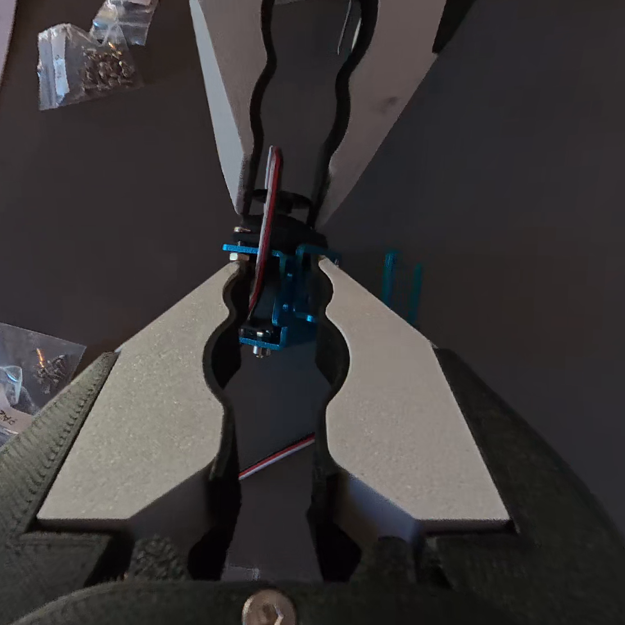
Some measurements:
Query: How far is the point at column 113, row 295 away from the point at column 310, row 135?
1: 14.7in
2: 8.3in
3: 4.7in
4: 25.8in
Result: 3
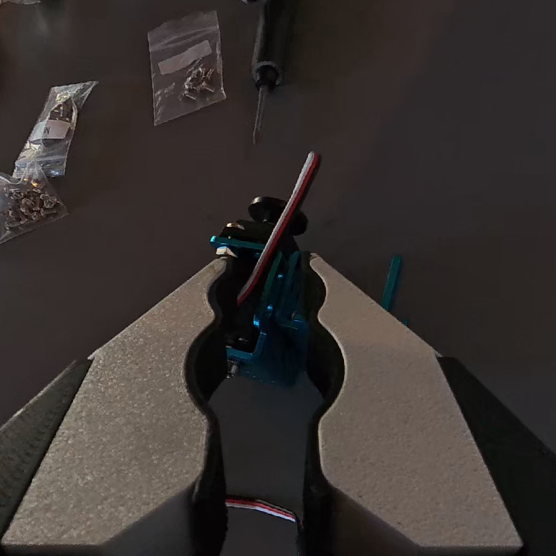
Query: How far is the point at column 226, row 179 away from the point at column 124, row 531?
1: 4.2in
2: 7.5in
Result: 2
